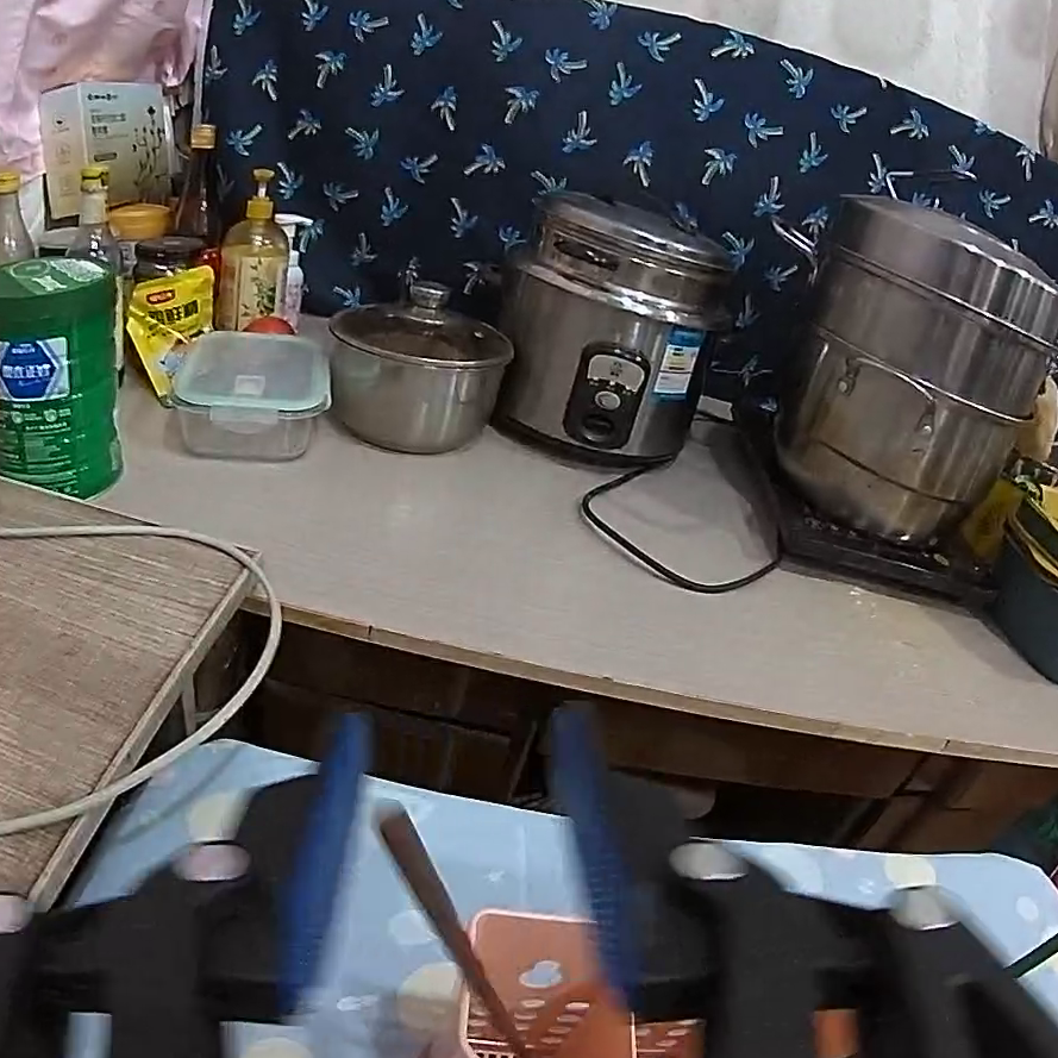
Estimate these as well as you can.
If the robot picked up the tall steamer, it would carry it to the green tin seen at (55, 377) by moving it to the left in the frame.
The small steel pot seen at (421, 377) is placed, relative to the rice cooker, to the left in this shot.
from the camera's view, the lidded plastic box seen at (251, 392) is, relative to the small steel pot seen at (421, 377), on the left.
